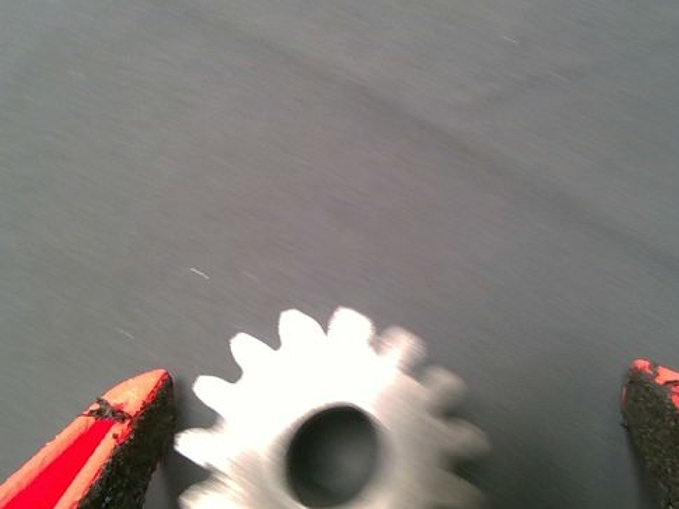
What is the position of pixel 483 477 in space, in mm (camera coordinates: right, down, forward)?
(27, 42, 101)

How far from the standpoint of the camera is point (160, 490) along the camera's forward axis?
102 mm

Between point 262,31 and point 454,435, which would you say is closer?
point 454,435

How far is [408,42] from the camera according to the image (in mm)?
124

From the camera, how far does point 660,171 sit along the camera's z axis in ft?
0.37

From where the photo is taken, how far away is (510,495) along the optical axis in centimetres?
10.0

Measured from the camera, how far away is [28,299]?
0.369 ft

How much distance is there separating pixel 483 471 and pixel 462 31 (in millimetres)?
96

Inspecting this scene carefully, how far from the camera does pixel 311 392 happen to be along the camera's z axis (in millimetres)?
84

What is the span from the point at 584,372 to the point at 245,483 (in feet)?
0.22

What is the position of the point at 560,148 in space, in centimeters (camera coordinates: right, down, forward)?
(4.8, -2.3, 11.6)

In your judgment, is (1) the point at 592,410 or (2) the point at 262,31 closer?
(1) the point at 592,410

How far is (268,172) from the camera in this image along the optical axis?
117 mm

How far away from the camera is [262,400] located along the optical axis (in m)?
0.08

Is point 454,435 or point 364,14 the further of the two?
point 364,14

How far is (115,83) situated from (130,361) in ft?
0.21

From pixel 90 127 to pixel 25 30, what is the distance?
0.03 m

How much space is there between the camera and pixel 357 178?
0.12 meters

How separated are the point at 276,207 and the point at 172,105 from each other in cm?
3.5

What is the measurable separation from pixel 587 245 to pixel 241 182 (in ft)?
0.24

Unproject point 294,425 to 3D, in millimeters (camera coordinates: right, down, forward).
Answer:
(-7, 27, 84)
